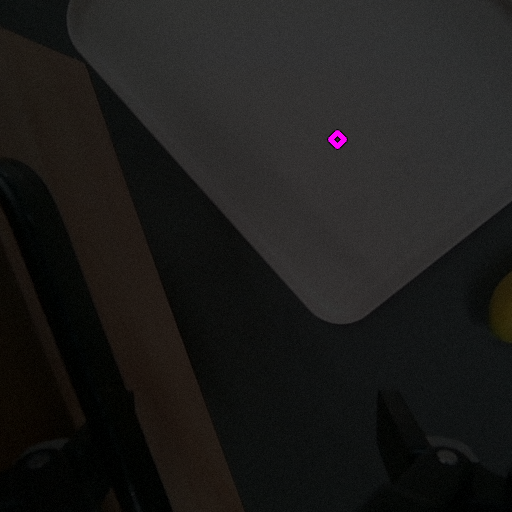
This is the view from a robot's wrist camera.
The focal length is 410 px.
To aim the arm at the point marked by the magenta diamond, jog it 6 centimetres to the right and 13 centimetres up.
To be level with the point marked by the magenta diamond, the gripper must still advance 20 centimetres.
